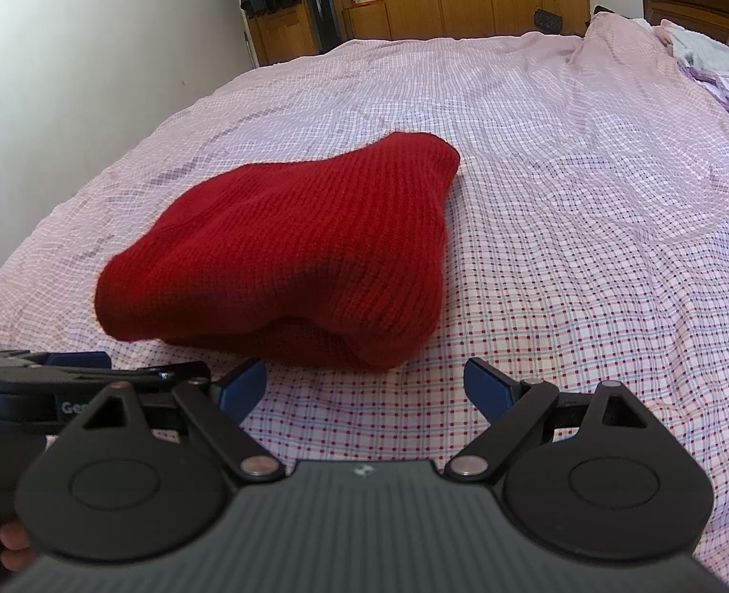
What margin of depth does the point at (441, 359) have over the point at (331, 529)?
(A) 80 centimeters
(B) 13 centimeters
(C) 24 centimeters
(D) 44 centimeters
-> (B)
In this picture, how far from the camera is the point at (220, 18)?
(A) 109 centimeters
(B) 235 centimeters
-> (B)
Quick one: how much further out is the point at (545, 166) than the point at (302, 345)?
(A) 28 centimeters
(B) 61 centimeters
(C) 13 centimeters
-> (C)
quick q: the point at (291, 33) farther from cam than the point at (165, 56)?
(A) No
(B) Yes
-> (B)
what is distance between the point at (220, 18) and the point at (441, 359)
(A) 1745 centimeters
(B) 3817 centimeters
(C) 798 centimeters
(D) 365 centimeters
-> (D)
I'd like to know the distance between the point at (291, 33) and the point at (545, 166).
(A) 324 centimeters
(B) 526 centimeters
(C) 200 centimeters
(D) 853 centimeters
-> (A)
